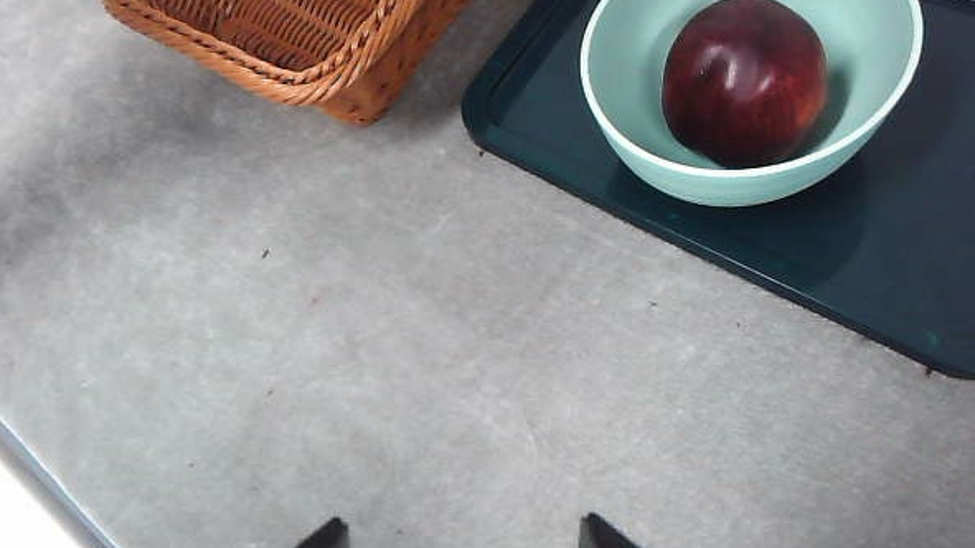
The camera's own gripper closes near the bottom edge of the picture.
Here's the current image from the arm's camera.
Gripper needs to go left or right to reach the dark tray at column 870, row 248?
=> right
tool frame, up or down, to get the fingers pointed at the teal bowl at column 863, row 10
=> up
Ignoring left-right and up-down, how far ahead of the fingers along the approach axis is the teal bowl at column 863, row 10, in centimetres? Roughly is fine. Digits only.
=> 21
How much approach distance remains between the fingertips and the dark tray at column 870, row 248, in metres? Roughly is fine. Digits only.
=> 0.19
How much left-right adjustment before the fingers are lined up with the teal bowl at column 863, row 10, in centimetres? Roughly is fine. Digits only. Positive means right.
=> 16
